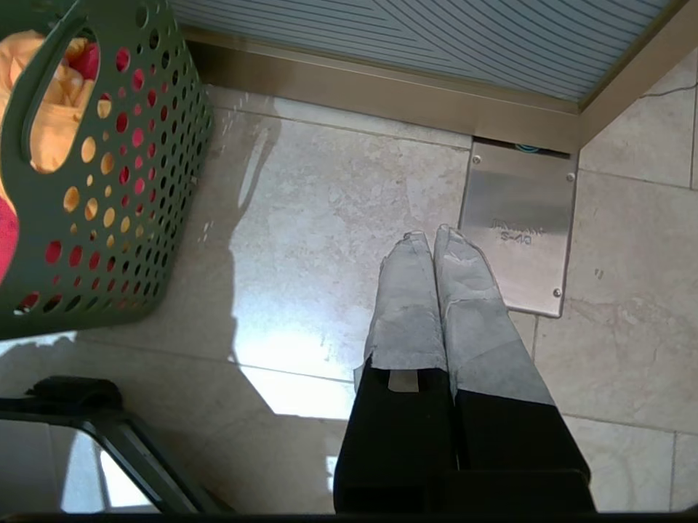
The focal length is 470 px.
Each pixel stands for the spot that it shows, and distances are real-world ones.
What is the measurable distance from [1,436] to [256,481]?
0.308m

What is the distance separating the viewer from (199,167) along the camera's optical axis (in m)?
0.687

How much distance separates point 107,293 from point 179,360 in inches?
7.17

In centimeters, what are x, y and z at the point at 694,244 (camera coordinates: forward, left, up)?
(65.1, -51.5, 2.6)

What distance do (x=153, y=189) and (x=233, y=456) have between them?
0.347m

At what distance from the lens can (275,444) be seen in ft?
2.038

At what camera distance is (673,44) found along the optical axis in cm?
41.7

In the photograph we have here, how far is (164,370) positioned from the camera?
65.3 cm

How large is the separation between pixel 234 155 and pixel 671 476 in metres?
0.768

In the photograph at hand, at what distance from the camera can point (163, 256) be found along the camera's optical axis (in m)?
0.621

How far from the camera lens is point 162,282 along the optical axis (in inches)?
25.16

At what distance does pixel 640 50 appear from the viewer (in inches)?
17.26

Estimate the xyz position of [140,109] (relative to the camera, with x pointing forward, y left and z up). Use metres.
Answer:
(0.475, 0.201, 0.148)

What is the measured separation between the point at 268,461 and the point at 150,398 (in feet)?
0.582

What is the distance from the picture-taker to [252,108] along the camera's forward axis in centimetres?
72.6

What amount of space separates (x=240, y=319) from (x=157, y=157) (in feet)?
0.789

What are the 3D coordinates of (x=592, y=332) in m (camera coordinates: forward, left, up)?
(0.652, -0.355, -0.103)

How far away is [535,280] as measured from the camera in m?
0.669
